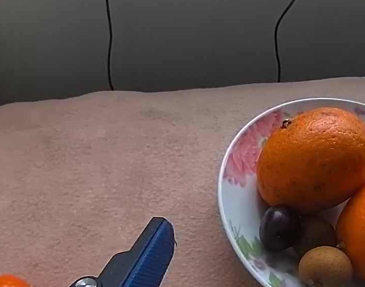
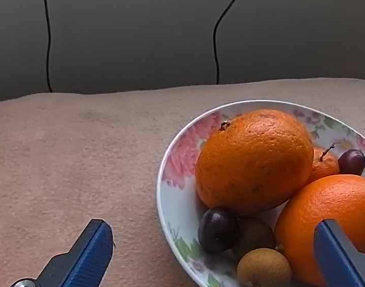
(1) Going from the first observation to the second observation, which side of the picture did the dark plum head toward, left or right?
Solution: left
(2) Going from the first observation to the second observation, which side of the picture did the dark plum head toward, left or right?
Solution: left
